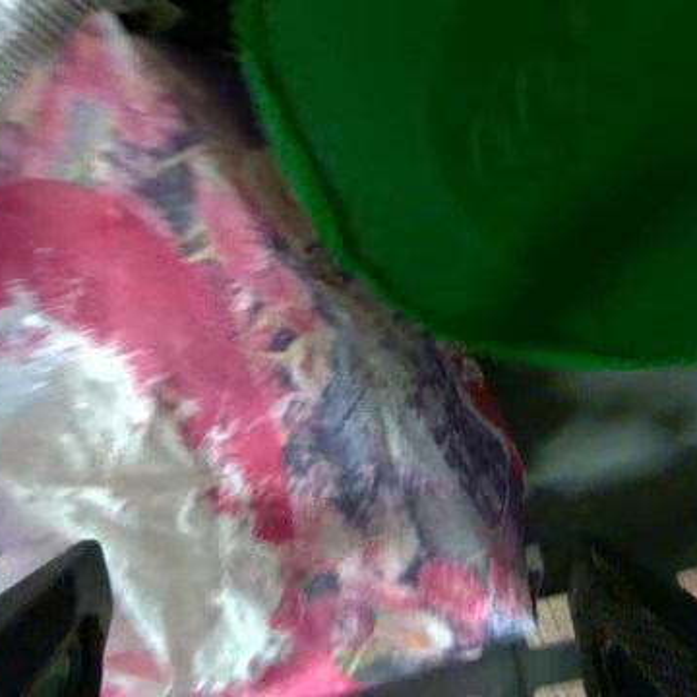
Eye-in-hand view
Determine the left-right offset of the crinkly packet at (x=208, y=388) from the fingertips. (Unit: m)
left 0.020 m
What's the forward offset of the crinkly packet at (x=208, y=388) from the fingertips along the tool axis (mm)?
15 mm
